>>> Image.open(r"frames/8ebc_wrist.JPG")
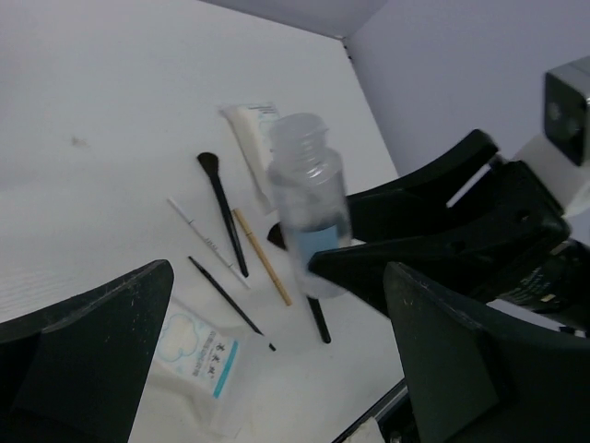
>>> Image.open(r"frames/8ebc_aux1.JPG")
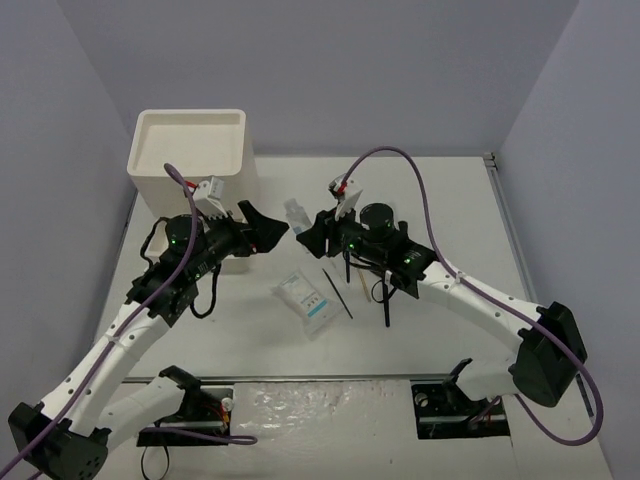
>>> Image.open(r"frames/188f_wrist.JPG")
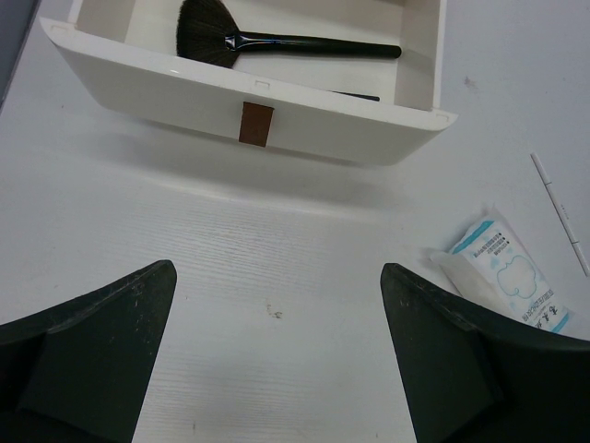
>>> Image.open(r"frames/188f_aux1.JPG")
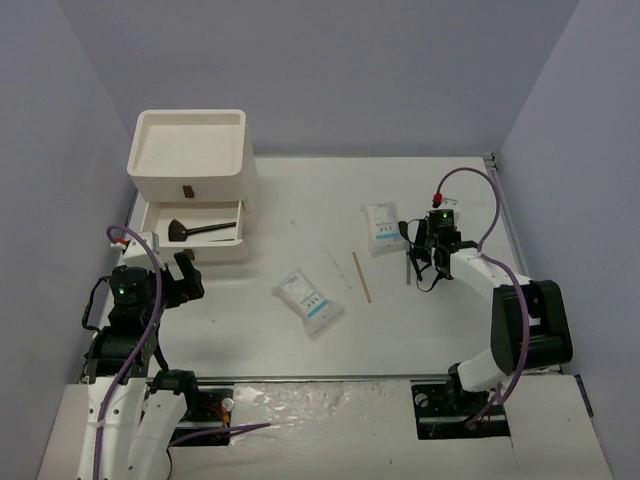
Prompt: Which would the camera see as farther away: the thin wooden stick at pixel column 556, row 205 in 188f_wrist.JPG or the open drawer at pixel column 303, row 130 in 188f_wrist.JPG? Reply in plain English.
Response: Comparing how far the thin wooden stick at pixel column 556, row 205 in 188f_wrist.JPG and the open drawer at pixel column 303, row 130 in 188f_wrist.JPG are from the camera, the farther is the thin wooden stick.

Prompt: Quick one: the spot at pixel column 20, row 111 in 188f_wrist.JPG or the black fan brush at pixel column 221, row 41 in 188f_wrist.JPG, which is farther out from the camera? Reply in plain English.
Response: When the black fan brush at pixel column 221, row 41 in 188f_wrist.JPG and the spot at pixel column 20, row 111 in 188f_wrist.JPG are compared by camera distance, the farther is the spot at pixel column 20, row 111 in 188f_wrist.JPG.

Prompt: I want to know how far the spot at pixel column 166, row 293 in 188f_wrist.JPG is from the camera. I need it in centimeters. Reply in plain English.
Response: From where the picture was taken, the spot at pixel column 166, row 293 in 188f_wrist.JPG is about 14.1 centimeters away.

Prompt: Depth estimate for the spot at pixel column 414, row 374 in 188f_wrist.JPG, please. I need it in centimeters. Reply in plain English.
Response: The depth of the spot at pixel column 414, row 374 in 188f_wrist.JPG is 11.1 centimeters.

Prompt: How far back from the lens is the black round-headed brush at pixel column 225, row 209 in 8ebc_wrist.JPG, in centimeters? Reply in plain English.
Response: The black round-headed brush at pixel column 225, row 209 in 8ebc_wrist.JPG lies at roughly 47.6 centimeters from the camera.

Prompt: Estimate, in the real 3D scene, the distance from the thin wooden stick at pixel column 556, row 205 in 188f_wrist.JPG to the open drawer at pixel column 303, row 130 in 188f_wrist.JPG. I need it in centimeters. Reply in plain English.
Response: The distance of the thin wooden stick at pixel column 556, row 205 in 188f_wrist.JPG from the open drawer at pixel column 303, row 130 in 188f_wrist.JPG is about 33.8 centimeters.

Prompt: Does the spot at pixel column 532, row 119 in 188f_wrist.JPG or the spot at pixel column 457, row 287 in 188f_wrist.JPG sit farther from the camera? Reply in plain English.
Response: Out of the spot at pixel column 532, row 119 in 188f_wrist.JPG and the spot at pixel column 457, row 287 in 188f_wrist.JPG, the one further from the camera is the spot at pixel column 532, row 119 in 188f_wrist.JPG.

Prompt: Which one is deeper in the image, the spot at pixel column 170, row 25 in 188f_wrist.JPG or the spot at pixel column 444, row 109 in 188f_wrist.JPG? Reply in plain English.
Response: Comparing the spot at pixel column 444, row 109 in 188f_wrist.JPG with the spot at pixel column 170, row 25 in 188f_wrist.JPG, the object at greater depth is the spot at pixel column 444, row 109 in 188f_wrist.JPG.

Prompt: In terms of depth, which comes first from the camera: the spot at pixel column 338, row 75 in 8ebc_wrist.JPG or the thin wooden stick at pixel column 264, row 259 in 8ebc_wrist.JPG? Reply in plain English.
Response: Looking at the spot at pixel column 338, row 75 in 8ebc_wrist.JPG and the thin wooden stick at pixel column 264, row 259 in 8ebc_wrist.JPG, what sits nearer the lens is the thin wooden stick at pixel column 264, row 259 in 8ebc_wrist.JPG.

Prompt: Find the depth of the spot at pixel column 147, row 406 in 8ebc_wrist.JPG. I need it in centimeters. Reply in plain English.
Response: The scene depth at the spot at pixel column 147, row 406 in 8ebc_wrist.JPG is 34.9 centimeters.

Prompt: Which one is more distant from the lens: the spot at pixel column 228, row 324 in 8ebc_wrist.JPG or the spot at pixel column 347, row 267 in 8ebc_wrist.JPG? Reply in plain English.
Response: When the spot at pixel column 228, row 324 in 8ebc_wrist.JPG and the spot at pixel column 347, row 267 in 8ebc_wrist.JPG are compared by camera distance, the farther is the spot at pixel column 228, row 324 in 8ebc_wrist.JPG.

